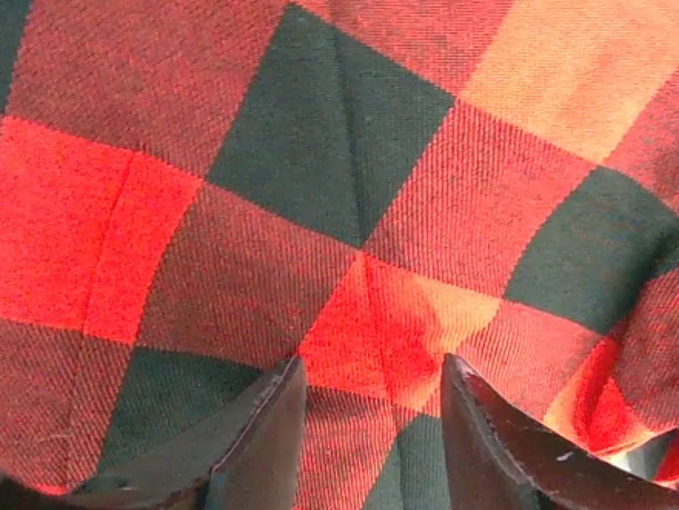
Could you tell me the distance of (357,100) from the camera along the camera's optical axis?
0.125 m

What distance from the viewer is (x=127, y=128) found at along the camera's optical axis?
0.388 feet

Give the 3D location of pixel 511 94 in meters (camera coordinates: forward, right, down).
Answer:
(0.132, 0.038, -0.035)

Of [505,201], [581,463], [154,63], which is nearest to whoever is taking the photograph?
[581,463]

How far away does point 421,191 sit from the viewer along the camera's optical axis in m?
0.135

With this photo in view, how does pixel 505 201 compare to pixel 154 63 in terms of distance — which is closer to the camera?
pixel 154 63

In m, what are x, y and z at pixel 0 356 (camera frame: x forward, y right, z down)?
(0.130, -0.073, 0.022)

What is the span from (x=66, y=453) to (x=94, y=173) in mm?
68

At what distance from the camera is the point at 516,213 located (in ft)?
0.464

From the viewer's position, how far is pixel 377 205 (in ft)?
0.441

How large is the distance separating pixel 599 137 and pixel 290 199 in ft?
0.237

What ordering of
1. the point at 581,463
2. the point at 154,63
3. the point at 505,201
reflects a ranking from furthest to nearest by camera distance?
the point at 505,201 → the point at 154,63 → the point at 581,463

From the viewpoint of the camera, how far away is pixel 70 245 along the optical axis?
12.5cm

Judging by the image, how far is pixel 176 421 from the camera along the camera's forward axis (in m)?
0.148

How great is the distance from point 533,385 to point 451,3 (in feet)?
0.310

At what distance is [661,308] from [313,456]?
0.100 metres

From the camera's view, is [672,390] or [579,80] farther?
[672,390]

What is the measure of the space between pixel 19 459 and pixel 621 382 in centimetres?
15.3

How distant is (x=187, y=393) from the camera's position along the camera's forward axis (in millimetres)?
146

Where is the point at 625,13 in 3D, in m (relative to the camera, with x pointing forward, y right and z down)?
(0.128, 0.061, -0.051)

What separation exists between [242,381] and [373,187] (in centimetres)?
5.8

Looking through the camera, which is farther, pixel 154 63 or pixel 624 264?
pixel 624 264

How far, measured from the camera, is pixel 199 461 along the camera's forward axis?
83 mm
